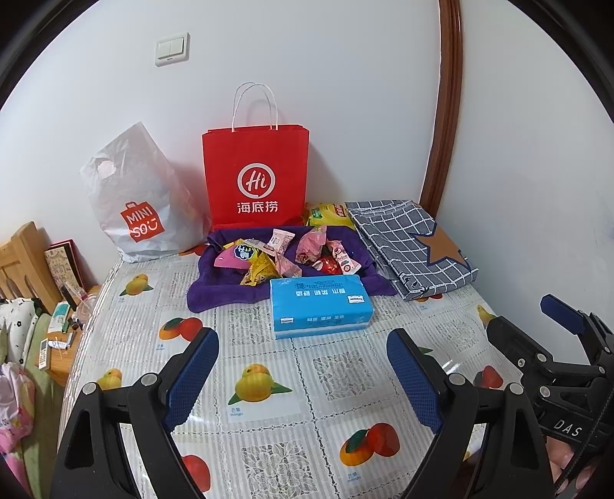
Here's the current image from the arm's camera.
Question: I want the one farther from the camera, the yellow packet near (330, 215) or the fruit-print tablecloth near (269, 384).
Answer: yellow packet

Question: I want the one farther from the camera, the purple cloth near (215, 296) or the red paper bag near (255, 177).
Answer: red paper bag

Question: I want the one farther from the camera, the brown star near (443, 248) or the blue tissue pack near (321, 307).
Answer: brown star

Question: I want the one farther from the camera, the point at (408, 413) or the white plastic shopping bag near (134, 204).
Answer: white plastic shopping bag near (134, 204)

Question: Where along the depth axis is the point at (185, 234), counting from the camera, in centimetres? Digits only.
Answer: 49.8

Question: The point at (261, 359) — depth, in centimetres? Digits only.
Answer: 32.9

